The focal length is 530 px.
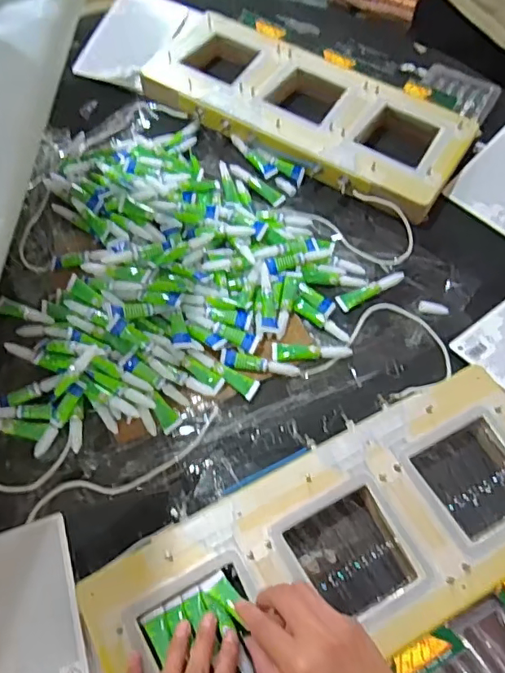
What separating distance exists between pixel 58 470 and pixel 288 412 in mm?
232

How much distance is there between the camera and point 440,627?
419 mm

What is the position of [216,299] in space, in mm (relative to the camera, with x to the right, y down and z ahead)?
(-39, -39, 563)

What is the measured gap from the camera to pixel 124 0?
0.829 metres

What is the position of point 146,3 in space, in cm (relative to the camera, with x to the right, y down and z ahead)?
(-16.3, -51.0, 82.6)

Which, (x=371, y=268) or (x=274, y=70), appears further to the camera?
(x=274, y=70)

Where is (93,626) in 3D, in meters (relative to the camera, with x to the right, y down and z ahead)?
(-0.126, 0.230, 0.412)

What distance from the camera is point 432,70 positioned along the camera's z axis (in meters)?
0.781

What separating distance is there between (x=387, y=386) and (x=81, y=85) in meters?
0.605

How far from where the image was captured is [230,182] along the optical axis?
0.667 meters

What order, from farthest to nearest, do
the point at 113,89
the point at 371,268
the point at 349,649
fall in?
the point at 113,89, the point at 371,268, the point at 349,649

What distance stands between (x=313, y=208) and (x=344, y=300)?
14.0 centimetres

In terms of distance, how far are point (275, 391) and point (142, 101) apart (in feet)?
1.531

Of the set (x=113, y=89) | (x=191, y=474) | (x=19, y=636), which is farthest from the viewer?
(x=113, y=89)

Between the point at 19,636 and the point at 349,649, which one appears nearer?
the point at 349,649

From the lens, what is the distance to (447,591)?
434 millimetres

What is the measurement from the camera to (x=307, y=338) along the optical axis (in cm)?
57.0

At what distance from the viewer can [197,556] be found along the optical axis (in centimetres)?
43.8

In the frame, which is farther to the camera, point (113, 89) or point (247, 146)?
point (113, 89)

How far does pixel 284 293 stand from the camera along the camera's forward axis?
59.1 cm

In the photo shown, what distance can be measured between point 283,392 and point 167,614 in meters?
0.235

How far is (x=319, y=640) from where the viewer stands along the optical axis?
34.0 cm

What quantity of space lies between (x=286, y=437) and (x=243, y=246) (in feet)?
0.703
